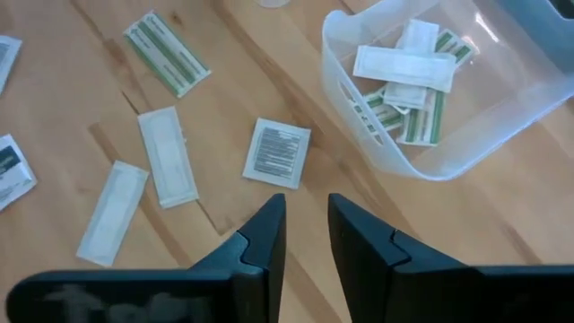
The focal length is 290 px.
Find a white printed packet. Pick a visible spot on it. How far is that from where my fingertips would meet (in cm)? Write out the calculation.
Where the fingertips would meet: pixel (313, 209), depth ≈ 10.9 cm
White printed packet: pixel (280, 142), depth ≈ 26.8 cm
Forward = object depth − fingertip depth = 26.8 − 10.9 = 15.9 cm
Right of the fingertips ≈ -1.5 cm
Down from the fingertips ≈ -3.4 cm
Total distance = √(forward² + right² + down²) = √(15.9² + (-1.5)² + (-3.4)²) = 16.3 cm
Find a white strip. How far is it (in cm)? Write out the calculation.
Pixel: (160, 126)
Edge pixels: (156, 110), (180, 204)
Size in the image = √((180 − 156)² + (204 − 110)²) = 97 px
Actual size ≈ 9.0 cm
Distance from the camera = focal length × actual size ÷ size in the image = 290 × 9.0 ÷ 97 = 26.9 cm
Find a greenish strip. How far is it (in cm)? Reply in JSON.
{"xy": [188, 75], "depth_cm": 27.6}
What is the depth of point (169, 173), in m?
0.26
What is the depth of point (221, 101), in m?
0.27
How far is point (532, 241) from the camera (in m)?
0.26
